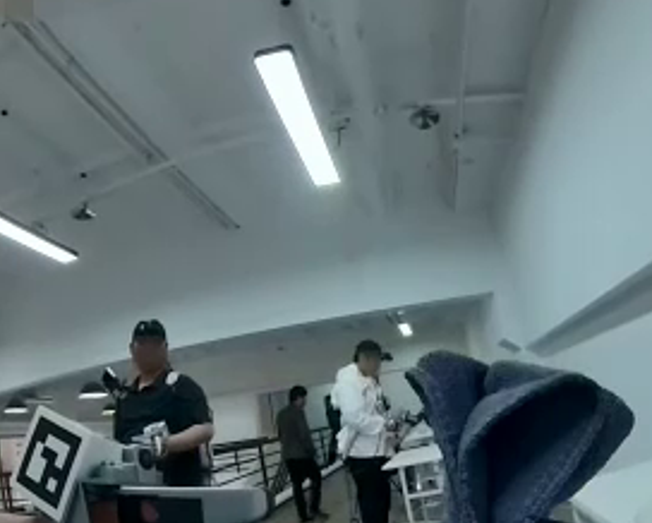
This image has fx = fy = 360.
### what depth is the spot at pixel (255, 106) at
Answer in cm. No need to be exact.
305 centimeters

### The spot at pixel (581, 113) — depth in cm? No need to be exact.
150 centimeters

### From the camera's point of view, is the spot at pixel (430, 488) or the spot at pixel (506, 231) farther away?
the spot at pixel (506, 231)

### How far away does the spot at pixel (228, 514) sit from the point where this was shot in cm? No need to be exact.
23 centimeters

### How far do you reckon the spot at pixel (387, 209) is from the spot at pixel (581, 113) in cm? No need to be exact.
261 centimeters

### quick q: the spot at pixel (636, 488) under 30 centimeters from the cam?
no

